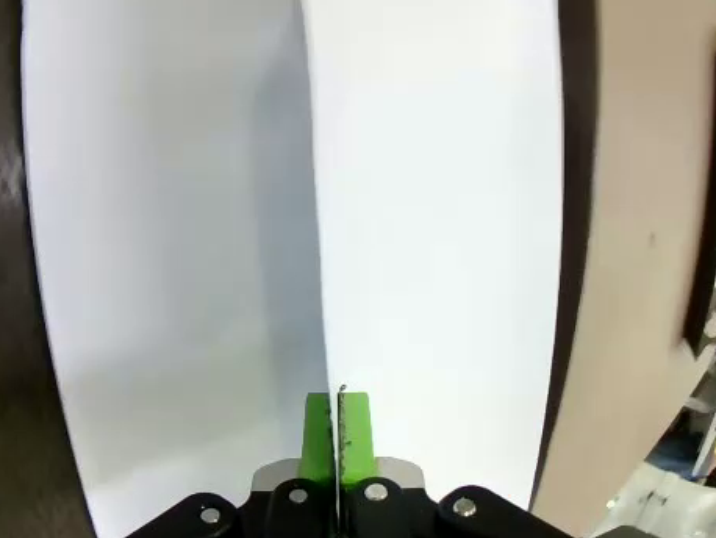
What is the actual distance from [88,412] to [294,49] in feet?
0.384

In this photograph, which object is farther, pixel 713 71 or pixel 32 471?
pixel 713 71

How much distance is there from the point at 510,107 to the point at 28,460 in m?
0.209

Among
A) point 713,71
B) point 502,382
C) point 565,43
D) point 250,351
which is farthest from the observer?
point 713,71

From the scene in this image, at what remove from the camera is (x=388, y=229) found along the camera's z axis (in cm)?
19.1

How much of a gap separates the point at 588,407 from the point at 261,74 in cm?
39.1

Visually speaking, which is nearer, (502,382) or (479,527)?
(479,527)

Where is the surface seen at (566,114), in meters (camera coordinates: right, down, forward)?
(0.098, -0.070, 0.244)

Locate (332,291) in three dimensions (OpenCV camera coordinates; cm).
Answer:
(-0.8, 0.7, 18.4)

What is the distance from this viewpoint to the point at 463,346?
23.6 centimetres

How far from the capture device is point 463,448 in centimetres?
26.0

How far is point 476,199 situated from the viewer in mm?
216

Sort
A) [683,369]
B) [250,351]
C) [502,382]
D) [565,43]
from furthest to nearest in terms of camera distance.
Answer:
[683,369] → [502,382] → [565,43] → [250,351]

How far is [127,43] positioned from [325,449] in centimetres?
10.5

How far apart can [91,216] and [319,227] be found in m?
0.071

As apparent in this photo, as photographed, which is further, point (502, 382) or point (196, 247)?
point (502, 382)

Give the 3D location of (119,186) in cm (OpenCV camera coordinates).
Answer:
(-5.8, -2.0, 12.9)

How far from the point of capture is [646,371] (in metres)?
0.545

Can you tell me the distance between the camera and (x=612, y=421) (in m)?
0.499

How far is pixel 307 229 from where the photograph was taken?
0.171m

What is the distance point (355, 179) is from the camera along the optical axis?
0.579 ft

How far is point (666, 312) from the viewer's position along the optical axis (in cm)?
54.1

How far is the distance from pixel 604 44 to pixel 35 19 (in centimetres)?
30.8
